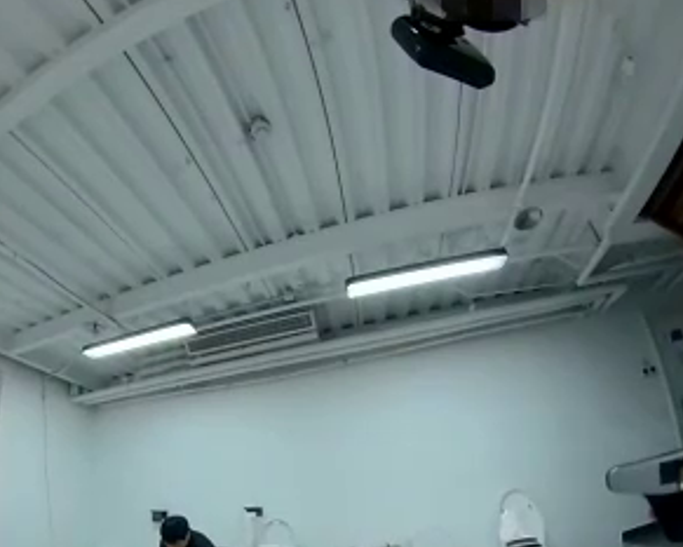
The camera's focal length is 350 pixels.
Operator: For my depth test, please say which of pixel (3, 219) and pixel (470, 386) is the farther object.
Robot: That's pixel (470, 386).
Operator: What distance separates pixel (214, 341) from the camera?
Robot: The camera is 3.13 metres from pixel (214, 341).
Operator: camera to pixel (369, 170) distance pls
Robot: I'd say 2.29 metres.
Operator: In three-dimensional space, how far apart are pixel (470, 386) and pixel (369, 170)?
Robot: It comes to 2.30 metres.
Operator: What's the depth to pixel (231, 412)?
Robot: Close to 3.48 metres.
